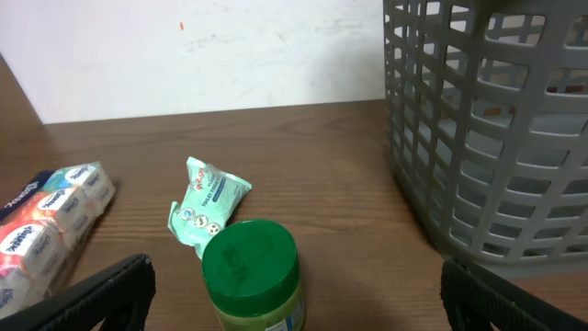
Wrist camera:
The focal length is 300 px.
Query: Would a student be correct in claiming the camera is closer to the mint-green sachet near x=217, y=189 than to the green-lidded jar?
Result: no
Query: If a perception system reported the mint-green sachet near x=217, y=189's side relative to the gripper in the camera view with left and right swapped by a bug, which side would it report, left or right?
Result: right
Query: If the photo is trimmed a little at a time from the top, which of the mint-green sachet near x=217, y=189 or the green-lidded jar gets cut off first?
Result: the mint-green sachet
